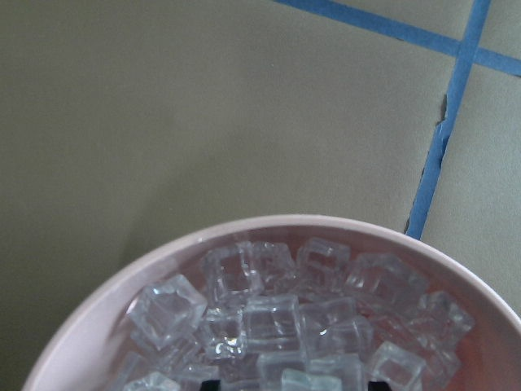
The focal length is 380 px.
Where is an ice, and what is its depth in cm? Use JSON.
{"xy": [167, 309], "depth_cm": 16.5}
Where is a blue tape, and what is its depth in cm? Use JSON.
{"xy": [467, 52], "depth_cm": 22.8}
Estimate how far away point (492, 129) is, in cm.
22.9
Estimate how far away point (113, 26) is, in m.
0.223
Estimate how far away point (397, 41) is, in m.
0.227
